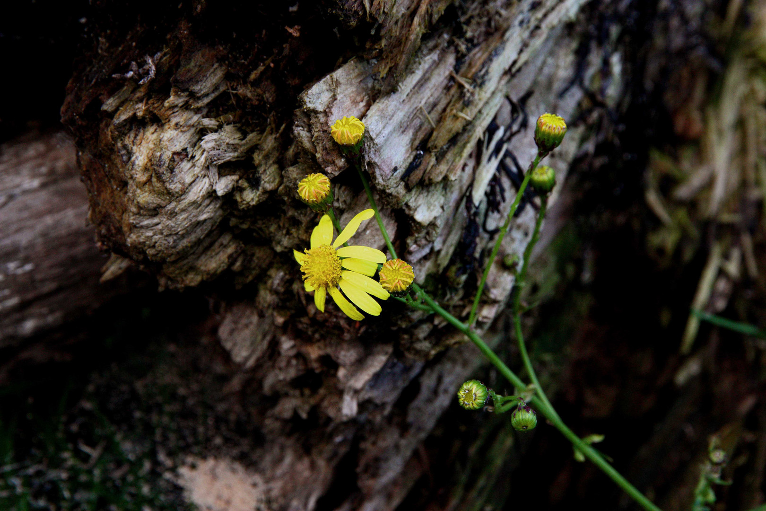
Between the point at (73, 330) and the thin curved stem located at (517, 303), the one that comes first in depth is the thin curved stem located at (517, 303).
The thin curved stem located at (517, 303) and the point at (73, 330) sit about 0.12 m from each other.
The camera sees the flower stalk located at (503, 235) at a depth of 0.13 m.
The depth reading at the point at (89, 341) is 0.17 m.
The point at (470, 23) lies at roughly 0.14 m from the camera.
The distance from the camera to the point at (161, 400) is 0.18 m.
